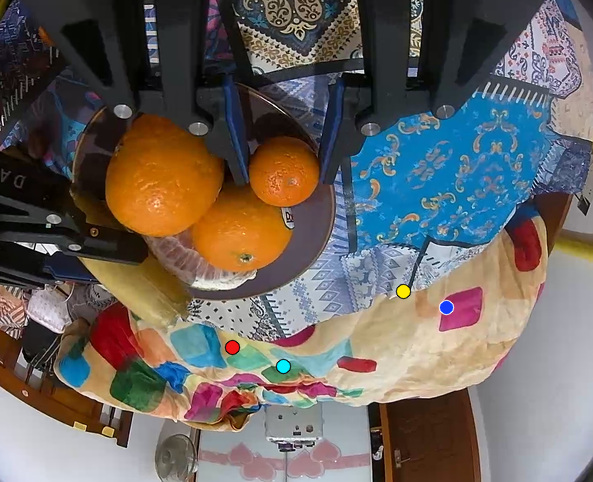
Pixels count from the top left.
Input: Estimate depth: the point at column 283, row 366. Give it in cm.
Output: 50.3
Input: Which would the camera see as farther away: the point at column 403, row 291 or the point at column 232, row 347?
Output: point at column 232, row 347
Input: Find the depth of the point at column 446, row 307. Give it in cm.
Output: 36.0
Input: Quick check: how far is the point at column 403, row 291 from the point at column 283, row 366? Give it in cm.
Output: 31.7
